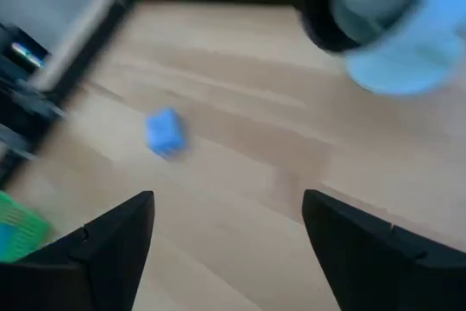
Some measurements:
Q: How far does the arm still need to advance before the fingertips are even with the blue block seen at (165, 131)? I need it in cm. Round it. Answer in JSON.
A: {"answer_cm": 29}
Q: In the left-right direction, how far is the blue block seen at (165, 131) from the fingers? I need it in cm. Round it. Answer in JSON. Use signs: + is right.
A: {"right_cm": -7}
